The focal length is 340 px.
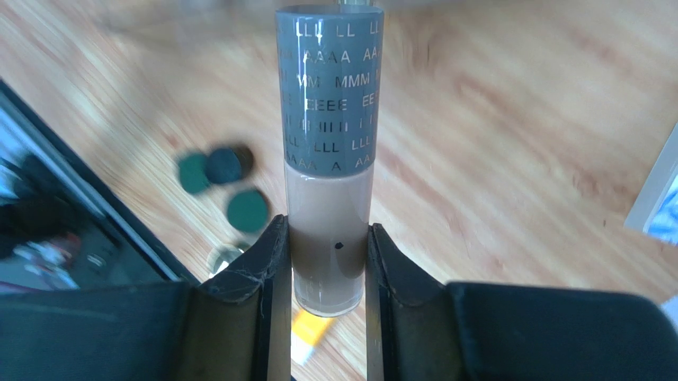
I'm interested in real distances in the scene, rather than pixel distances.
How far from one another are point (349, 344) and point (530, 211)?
0.750 ft

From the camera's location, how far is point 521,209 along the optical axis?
302 mm

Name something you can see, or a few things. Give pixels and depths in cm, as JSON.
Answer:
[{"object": "beige bottle", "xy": [328, 198], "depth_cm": 10.9}]

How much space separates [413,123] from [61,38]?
0.45 meters

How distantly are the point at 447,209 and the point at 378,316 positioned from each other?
25.6 centimetres

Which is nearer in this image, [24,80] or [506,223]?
[506,223]

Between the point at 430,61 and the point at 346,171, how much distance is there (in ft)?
0.80

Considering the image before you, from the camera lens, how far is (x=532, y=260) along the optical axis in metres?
0.30

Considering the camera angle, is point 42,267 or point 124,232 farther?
point 42,267

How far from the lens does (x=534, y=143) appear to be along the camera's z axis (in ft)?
0.95

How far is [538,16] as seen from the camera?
0.28 m

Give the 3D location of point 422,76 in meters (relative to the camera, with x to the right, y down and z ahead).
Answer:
(0.080, -0.102, 0.310)

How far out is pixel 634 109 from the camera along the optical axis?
26.7cm

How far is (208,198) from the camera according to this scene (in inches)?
15.64

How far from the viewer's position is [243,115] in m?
0.37

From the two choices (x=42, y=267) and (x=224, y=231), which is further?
(x=42, y=267)

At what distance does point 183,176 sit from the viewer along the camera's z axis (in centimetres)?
39.6

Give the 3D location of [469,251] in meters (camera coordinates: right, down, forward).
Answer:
(0.127, 0.058, 0.320)
